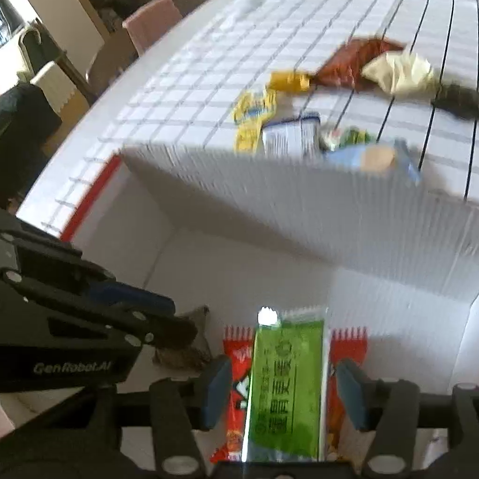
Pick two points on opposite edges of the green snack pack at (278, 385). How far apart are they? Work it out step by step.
Physical size ≈ 2.8 cm
Edges: (250, 384), (322, 387)
Size in pixels = √((322 - 250)² + (387 - 384)²) = 72 px
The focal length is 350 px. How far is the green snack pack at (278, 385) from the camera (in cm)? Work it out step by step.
Distance = focal length × physical size / size in pixels = 350 × 2.8 / 72 = 13.6 cm
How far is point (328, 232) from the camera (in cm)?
23.0
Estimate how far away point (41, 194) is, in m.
0.438
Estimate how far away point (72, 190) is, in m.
0.411
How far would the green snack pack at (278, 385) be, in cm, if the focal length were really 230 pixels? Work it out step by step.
Distance = focal length × physical size / size in pixels = 230 × 2.8 / 72 = 8.9 cm
